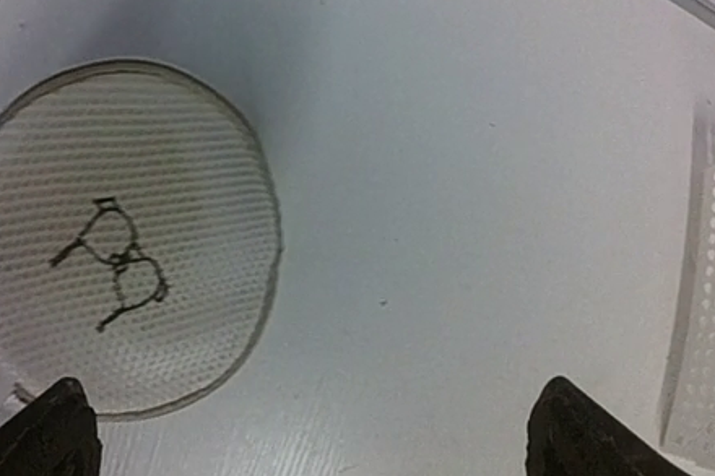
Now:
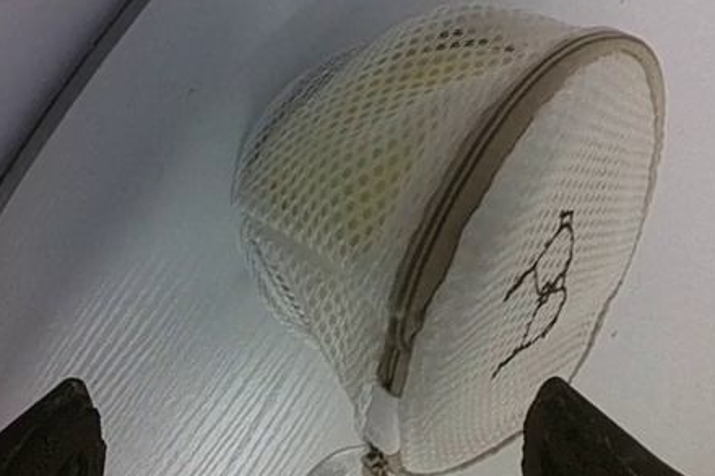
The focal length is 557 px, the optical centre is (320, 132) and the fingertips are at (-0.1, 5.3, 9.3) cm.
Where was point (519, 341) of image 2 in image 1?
[114, 304]
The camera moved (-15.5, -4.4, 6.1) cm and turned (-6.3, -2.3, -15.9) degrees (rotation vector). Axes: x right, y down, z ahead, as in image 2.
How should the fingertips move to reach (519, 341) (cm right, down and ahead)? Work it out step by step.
In image 1: (114, 304)
Lens distortion: too large to triangulate
Estimated depth ≈ 16.4 cm
Right of the camera ≈ 6.5 cm
Down from the camera ≈ 6.8 cm
From the fingertips = (right, down, depth) - fingertips = (6.5, 6.8, 16.4) - (-0.1, 5.3, 9.3) = (6.6, 1.5, 7.1) cm
Between the fingers? no
